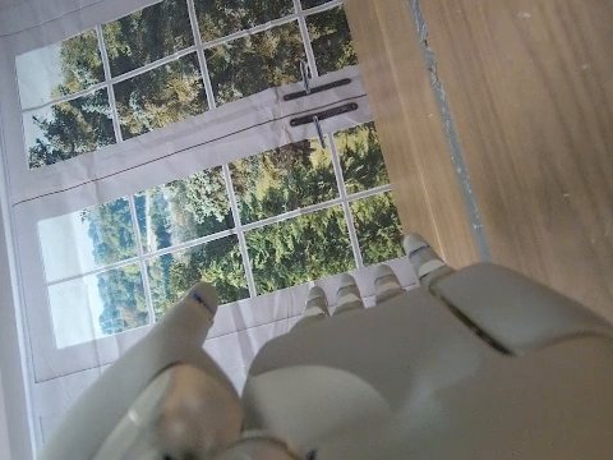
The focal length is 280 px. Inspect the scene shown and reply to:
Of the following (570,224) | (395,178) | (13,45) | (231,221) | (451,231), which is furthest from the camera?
(13,45)

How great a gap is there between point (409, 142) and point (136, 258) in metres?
0.507

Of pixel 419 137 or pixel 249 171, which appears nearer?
pixel 419 137

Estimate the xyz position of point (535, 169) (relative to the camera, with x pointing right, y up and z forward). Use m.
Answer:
(0.125, 0.030, 0.159)

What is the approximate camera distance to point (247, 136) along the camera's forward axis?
1.725 ft

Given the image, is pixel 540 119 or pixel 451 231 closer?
pixel 540 119

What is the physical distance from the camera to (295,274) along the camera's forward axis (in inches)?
19.96

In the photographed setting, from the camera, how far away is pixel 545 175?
152 millimetres

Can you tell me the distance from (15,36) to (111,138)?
0.313 meters

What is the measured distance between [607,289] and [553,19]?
11.4 centimetres

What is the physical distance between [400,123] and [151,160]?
453 mm

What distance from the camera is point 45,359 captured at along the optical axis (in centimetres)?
53.0

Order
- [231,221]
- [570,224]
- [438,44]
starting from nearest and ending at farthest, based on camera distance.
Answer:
[570,224] < [438,44] < [231,221]

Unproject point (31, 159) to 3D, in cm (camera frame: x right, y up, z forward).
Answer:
(-55.7, 13.1, 56.7)

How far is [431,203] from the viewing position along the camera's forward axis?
1.076ft

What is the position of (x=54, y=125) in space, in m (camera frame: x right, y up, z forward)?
(-0.511, 0.193, 0.570)

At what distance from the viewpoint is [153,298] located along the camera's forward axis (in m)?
0.524

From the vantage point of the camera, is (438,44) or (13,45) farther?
(13,45)

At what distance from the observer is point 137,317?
1.718 ft

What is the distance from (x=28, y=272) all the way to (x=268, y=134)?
1.754 feet

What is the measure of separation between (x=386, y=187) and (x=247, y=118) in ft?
0.915

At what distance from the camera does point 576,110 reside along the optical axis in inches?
5.00

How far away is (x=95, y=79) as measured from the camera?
571mm
